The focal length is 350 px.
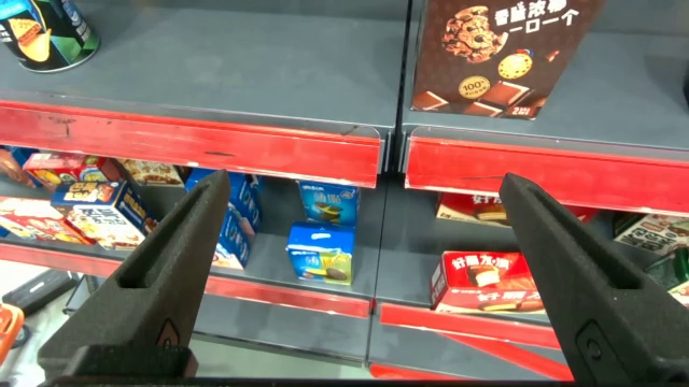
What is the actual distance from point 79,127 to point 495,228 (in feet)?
2.085

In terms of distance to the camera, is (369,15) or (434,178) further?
(369,15)

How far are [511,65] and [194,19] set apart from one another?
0.306m

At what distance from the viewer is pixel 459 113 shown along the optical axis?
26.3 centimetres

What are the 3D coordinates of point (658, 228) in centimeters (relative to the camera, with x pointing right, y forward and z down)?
(49.1, 54.3, 5.6)

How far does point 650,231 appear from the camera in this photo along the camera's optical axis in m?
0.552

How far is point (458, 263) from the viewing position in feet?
1.698

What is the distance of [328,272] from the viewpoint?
58.0cm

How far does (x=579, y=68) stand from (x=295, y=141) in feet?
0.779

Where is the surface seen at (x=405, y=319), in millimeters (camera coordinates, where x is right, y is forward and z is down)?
(110, 609, 221)

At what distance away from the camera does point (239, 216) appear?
583mm

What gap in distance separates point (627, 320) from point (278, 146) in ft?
0.829

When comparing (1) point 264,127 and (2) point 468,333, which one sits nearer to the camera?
(1) point 264,127

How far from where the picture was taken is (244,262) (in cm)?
63.0

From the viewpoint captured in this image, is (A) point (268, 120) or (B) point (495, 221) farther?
(B) point (495, 221)

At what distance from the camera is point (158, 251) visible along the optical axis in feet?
0.282

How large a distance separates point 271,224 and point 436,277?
31.6cm

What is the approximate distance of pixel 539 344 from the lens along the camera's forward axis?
22.83 inches

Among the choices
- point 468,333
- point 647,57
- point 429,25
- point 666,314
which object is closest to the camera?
point 666,314

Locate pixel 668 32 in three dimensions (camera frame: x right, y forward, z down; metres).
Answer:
(0.279, 0.301, -0.137)

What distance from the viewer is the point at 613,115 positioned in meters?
0.255

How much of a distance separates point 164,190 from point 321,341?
0.524 m

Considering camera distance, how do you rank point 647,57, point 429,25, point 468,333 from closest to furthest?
point 429,25 < point 647,57 < point 468,333
